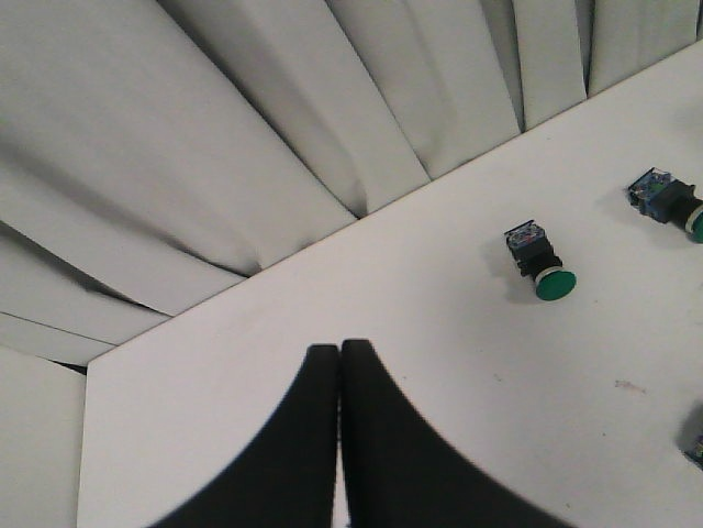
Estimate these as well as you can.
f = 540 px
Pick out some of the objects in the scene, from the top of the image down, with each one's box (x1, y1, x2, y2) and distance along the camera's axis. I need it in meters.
1. gray curtain: [0, 0, 700, 364], 0.492 m
2. green push button switch: [536, 270, 577, 300], 0.503 m

